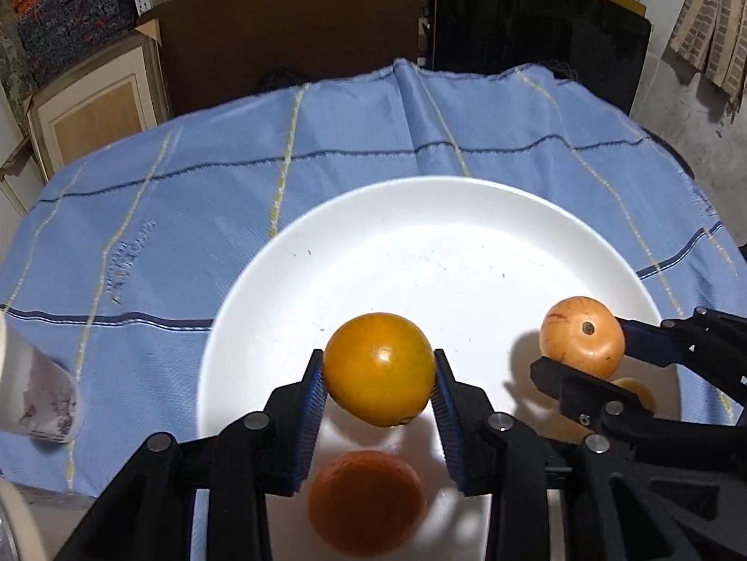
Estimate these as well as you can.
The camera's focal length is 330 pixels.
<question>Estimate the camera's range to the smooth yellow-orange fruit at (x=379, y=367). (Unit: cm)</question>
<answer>9.5 cm.</answer>
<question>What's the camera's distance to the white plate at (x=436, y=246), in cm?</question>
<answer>20.5 cm.</answer>
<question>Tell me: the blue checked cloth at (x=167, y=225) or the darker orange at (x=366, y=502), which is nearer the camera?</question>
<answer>The darker orange.</answer>
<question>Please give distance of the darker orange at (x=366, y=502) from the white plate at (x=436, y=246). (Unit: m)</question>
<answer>0.152 m.</answer>
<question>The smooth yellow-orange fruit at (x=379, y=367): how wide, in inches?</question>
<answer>1.5 in.</answer>
